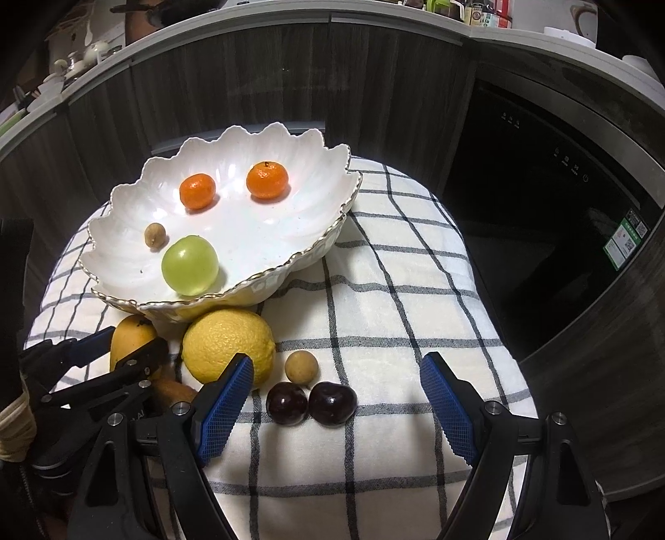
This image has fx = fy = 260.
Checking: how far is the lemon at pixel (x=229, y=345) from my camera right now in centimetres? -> The lemon at pixel (x=229, y=345) sits about 13.0 centimetres away.
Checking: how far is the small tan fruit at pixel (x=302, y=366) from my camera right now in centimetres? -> The small tan fruit at pixel (x=302, y=366) sits about 15.5 centimetres away.
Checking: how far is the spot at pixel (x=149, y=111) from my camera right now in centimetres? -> The spot at pixel (x=149, y=111) sits about 48.7 centimetres away.
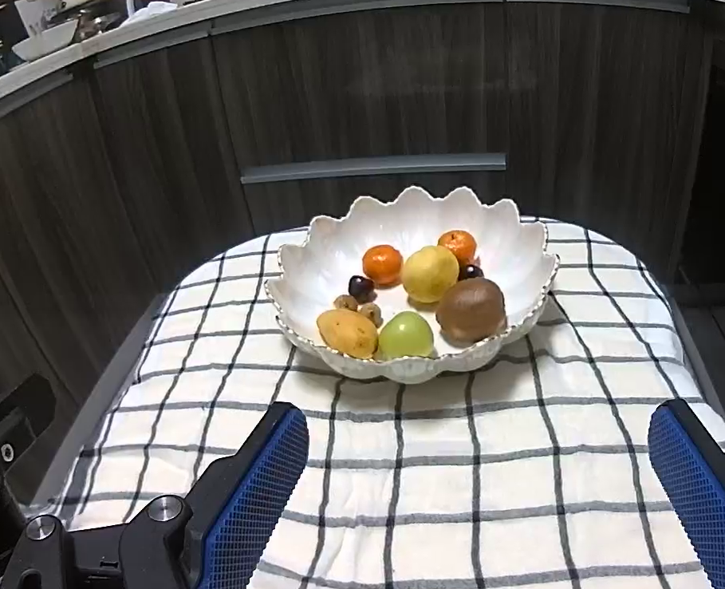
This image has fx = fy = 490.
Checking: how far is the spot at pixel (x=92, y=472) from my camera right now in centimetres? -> The spot at pixel (x=92, y=472) sits about 40.2 centimetres away.
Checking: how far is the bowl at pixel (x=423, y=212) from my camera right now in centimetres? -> The bowl at pixel (x=423, y=212) sits about 58.5 centimetres away.
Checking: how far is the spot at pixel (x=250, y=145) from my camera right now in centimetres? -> The spot at pixel (x=250, y=145) sits about 103.5 centimetres away.
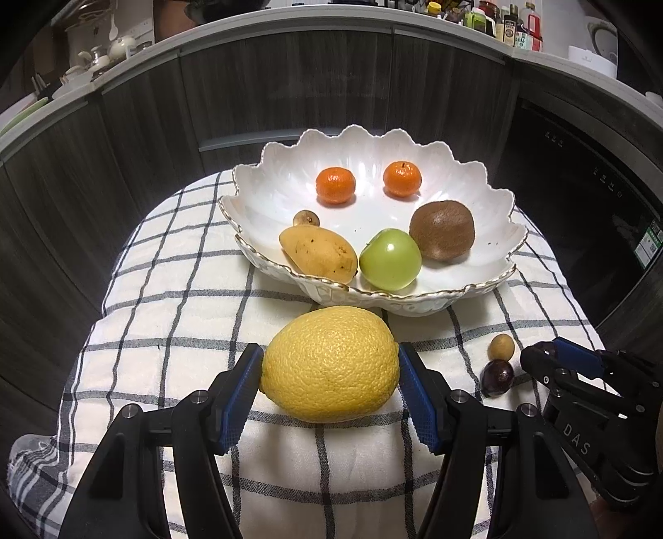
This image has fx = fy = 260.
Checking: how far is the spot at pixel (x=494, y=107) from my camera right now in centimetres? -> The spot at pixel (x=494, y=107) sits about 52.5 centimetres away.
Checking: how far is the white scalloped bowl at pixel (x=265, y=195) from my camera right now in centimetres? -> The white scalloped bowl at pixel (x=265, y=195) sits about 25.7 centimetres away.
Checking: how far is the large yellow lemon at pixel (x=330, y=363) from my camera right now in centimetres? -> The large yellow lemon at pixel (x=330, y=363) sits about 9.0 centimetres away.
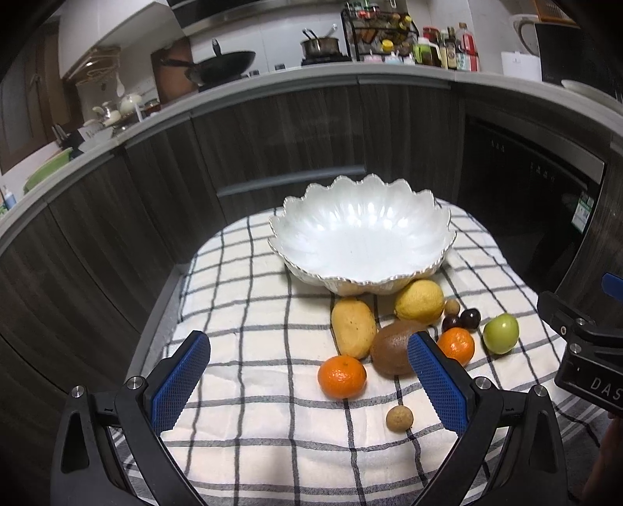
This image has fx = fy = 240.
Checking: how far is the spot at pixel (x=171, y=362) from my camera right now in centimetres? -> The spot at pixel (x=171, y=362) sits about 7.8 centimetres away.
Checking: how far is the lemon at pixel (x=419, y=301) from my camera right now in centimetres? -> The lemon at pixel (x=419, y=301) sits about 24.5 centimetres away.
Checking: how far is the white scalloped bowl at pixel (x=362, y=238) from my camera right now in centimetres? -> The white scalloped bowl at pixel (x=362, y=238) sits about 40.6 centimetres away.
